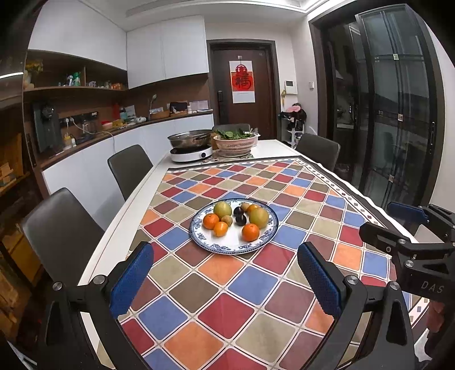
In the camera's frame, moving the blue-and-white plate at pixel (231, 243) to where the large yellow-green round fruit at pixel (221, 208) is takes 0.9 in left, 2.8 in up and 2.7 in forward.
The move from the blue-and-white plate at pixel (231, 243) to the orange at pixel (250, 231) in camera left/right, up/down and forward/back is 1.6 in right, 1.1 in up and 0.3 in back.
